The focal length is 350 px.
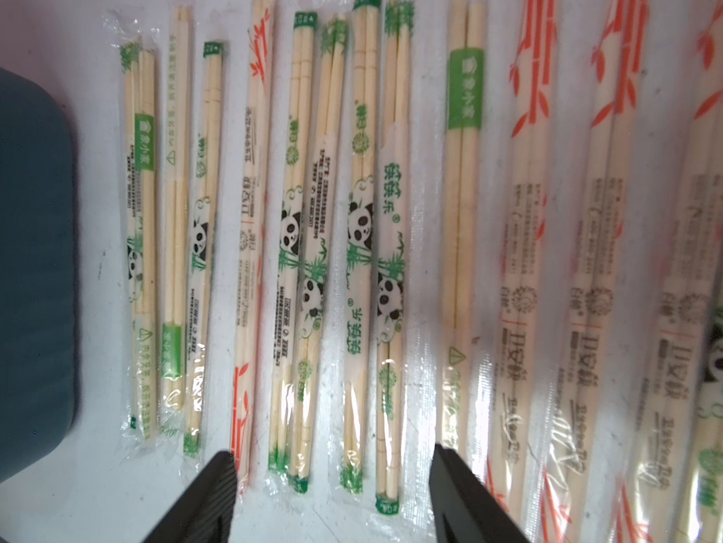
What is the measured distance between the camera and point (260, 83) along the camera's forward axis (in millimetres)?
160

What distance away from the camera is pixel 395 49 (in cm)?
14.4

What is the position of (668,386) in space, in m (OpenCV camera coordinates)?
(0.103, 0.036, 0.125)

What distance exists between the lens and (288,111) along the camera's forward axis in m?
0.163

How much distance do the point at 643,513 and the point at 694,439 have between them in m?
0.030

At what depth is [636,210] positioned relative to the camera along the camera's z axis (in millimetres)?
128

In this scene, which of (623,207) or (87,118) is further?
(87,118)

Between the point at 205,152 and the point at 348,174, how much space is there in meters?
0.076

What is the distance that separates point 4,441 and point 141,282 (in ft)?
0.337

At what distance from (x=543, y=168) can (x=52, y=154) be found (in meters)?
0.249

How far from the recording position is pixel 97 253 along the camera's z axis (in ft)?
0.667

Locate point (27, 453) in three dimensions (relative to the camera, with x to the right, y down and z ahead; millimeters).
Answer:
(-192, 97, 190)

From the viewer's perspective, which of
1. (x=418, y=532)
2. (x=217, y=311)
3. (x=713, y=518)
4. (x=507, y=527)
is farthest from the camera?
(x=217, y=311)

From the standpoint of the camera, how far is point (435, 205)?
0.145 metres

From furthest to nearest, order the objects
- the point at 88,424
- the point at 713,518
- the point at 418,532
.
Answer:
the point at 88,424 > the point at 418,532 > the point at 713,518

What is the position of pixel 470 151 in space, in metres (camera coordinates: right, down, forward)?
(0.041, -0.043, 0.137)

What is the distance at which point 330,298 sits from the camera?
16.5 cm

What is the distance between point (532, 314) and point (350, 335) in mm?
72

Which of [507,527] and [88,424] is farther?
[88,424]

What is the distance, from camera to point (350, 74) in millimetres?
152

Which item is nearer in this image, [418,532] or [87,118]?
[418,532]

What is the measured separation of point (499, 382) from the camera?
0.464 ft

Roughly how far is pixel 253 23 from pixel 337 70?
0.159ft
